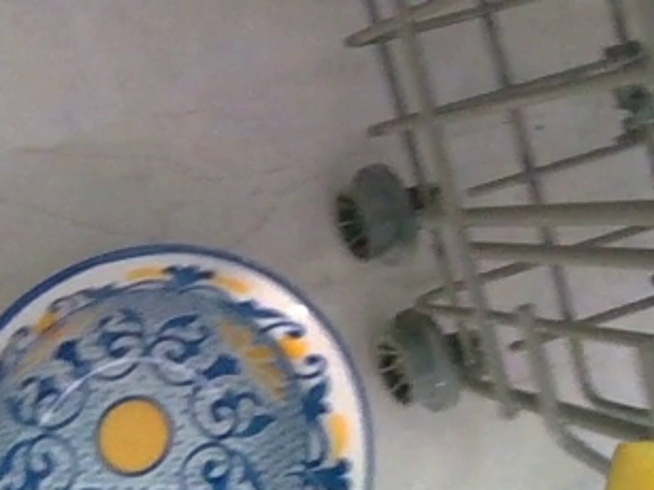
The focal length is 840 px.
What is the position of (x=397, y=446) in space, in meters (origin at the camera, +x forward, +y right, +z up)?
(0.311, 0.025, -0.072)

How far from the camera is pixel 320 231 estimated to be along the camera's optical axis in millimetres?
299

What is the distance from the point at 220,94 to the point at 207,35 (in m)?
0.021

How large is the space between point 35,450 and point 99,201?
78mm

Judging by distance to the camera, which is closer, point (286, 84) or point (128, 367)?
point (128, 367)

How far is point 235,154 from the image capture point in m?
0.286

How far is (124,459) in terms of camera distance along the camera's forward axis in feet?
0.859

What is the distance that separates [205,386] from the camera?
0.270m

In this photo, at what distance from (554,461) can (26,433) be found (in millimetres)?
203

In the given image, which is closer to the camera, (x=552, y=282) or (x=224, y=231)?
(x=224, y=231)

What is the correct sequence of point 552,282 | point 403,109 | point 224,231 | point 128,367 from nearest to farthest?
point 128,367 → point 224,231 → point 403,109 → point 552,282

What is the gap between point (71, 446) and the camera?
25.5 cm

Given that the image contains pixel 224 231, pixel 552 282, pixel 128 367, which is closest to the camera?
pixel 128 367

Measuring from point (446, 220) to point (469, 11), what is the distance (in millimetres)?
102

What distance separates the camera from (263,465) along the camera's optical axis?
269 millimetres

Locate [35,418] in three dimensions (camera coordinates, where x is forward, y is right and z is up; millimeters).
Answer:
(248, -87, -51)

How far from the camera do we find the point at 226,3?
11.20 inches

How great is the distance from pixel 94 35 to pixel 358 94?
98 mm

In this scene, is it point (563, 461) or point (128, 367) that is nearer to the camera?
point (128, 367)

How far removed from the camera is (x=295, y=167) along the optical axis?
29.5 centimetres

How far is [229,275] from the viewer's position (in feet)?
0.760

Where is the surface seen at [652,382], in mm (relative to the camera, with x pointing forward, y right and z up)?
(186, 70, -29)

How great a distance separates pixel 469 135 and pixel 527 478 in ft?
0.439
